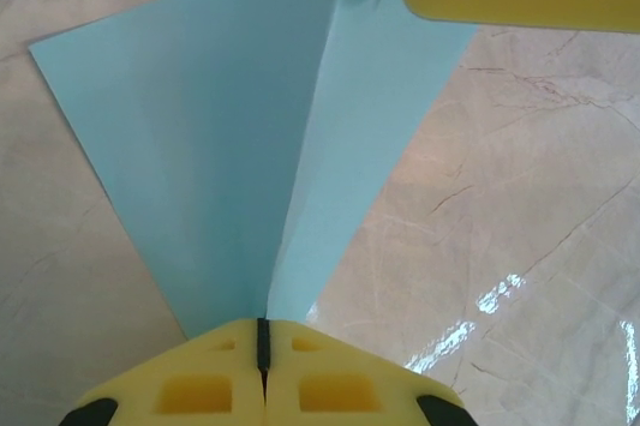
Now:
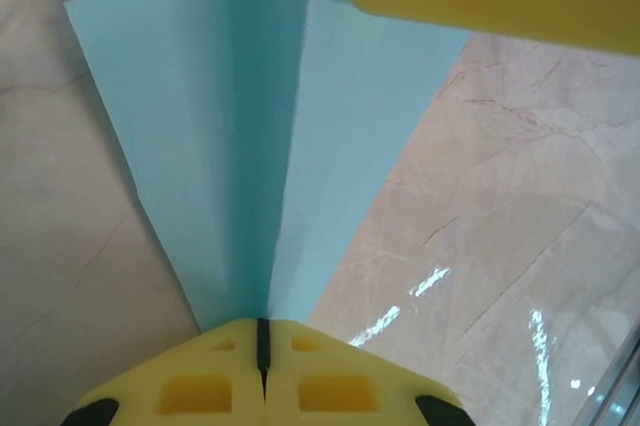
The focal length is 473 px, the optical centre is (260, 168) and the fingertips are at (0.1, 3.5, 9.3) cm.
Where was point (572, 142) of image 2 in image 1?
[603, 112]
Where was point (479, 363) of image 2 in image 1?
[509, 339]
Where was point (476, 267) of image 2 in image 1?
[496, 237]
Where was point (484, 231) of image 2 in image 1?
[503, 201]
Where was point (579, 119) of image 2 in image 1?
[610, 89]
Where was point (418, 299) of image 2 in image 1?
[431, 266]
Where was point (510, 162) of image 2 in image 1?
[529, 132]
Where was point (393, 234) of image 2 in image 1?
[397, 199]
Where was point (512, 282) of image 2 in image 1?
[542, 257]
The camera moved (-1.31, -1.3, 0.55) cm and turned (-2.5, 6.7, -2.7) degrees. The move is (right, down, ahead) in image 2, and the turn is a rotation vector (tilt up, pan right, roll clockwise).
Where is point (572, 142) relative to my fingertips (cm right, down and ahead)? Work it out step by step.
Match in image 1: (603, 112)
Lens distortion: small
Corrected for the turn = (603, 112) rotated by (2.5, -6.7, 2.7) degrees = (529, 110)
Disparity in x = 529 - 572 = -43 px
Pixels from centre = 529 - 260 = 269 px
Depth = (focal length * move right - pixels from centre * move ahead) / disparity = (473 * (-1.31) - 269 * 0.55) / (-43) = (-619.63 - 147.95) / (-43) = -767.58 / (-43) = 17.9 cm
Right of the camera = (x - centre x) * depth / focal length = (572 - 260) * 17.9 / 473 = 11.8 cm
Down from the camera = (y - centre y) * depth / focal length = (142 - 168) * 17.9 / 473 = -1.0 cm
From the fingertips = (right, down, depth) - fingertips = (11.8, -1.0, 17.9) - (0.1, 3.5, 9.3) = (11.7, -4.5, 8.6) cm
If I closed now, would that point be between the fingertips? no
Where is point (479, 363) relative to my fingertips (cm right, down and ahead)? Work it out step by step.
Match in image 1: (509, 339)
Lens distortion: small
Corrected for the turn = (509, 339) rotated by (2.5, -6.7, 2.7) degrees = (432, 318)
Disparity in x = 432 - 479 = -47 px
Pixels from centre = 432 - 260 = 172 px
Depth = (focal length * move right - pixels from centre * move ahead) / disparity = (473 * (-1.31) - 172 * 0.55) / (-47) = (-619.63 - 94.6) / (-47) = -714.23 / (-47) = 15.2 cm
Right of the camera = (x - centre x) * depth / focal length = (479 - 260) * 15.2 / 473 = 7.0 cm
Down from the camera = (y - centre y) * depth / focal length = (363 - 168) * 15.2 / 473 = 6.3 cm
From the fingertips = (right, down, depth) - fingertips = (7.0, 6.3, 15.2) - (0.1, 3.5, 9.3) = (6.9, 2.8, 5.9) cm
If I closed now, would that point be between the fingertips? no
